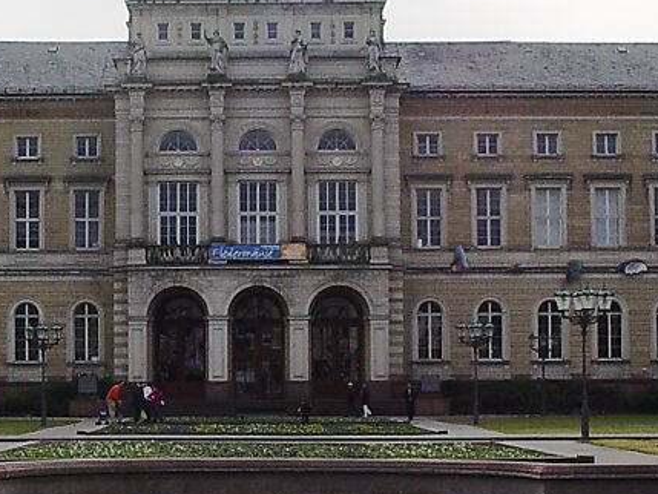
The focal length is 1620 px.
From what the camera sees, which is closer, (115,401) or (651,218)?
(115,401)

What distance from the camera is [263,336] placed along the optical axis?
6948cm

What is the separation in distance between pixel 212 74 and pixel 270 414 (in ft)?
48.0

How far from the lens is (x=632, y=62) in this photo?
74106mm

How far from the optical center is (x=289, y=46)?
69284 mm

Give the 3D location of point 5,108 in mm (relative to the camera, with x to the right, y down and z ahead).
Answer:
(-14018, -6019, 69667)

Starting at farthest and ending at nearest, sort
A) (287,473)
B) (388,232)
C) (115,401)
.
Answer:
(388,232) > (115,401) > (287,473)

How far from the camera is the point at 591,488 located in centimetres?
2170

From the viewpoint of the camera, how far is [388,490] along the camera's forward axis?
23623 millimetres

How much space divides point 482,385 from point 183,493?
45609 millimetres

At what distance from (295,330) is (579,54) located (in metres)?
19.3

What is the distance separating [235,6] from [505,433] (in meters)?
29.5

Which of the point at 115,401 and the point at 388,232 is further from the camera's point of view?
the point at 388,232

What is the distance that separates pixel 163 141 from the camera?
6863 cm

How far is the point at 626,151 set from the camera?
7101 cm

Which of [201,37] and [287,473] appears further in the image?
[201,37]

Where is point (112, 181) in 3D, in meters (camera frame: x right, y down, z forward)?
(-9.34, -2.82, 69.56)

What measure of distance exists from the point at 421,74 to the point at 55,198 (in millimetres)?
16987

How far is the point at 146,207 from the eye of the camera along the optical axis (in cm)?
6841

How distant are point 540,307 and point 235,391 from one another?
44.9 feet

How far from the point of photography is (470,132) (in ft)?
232

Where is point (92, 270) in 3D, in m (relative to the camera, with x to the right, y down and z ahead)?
(-10.20, 1.02, 69.42)

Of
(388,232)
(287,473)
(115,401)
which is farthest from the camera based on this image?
(388,232)
